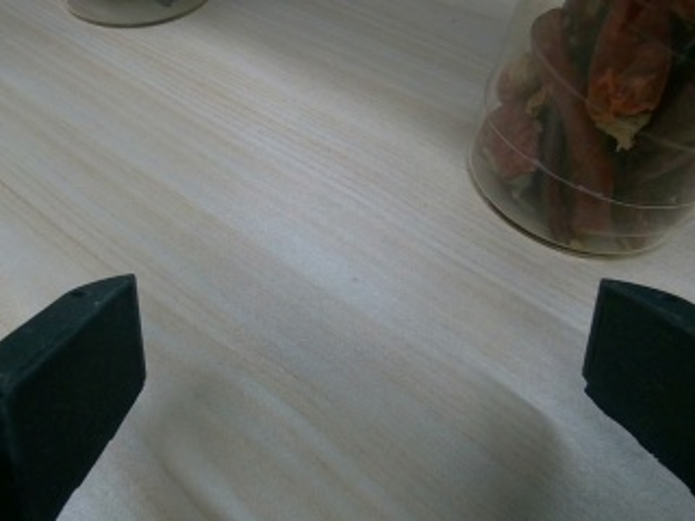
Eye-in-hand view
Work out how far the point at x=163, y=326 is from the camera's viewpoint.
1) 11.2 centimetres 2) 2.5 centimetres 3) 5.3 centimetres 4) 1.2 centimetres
1
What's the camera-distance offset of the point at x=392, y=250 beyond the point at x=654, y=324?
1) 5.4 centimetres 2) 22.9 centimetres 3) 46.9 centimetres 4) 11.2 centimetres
1
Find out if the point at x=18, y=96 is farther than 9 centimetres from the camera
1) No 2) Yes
2
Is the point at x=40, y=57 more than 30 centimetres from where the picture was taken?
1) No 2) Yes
1
